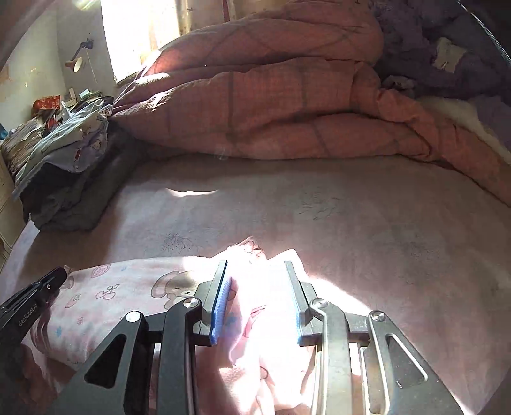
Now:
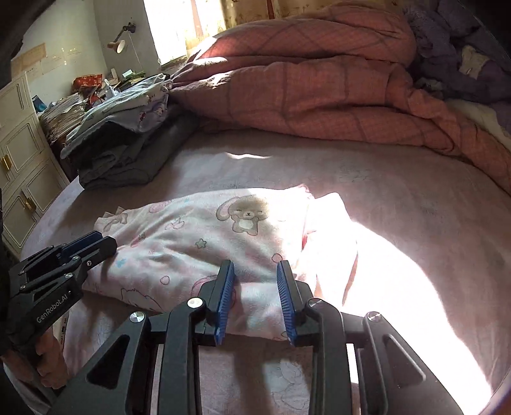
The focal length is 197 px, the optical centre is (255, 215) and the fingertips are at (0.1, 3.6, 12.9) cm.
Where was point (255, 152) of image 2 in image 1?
[200, 185]
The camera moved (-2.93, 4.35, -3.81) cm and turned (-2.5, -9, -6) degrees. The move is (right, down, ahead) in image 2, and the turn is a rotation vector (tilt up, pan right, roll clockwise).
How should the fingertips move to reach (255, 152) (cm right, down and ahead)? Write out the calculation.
Match in image 1: (200, 185)
Lens distortion: too large to triangulate
Depth by eye: about 30.6 cm
Right of the camera: about 0.1 cm
Down from the camera: about -10.2 cm
From the fingertips = (right, down, depth) - fingertips = (0.1, -10.2, 30.6) - (0.1, 3.6, 12.9) = (0.0, -13.8, 17.7) cm
Would closing now pinch that exact spot? no
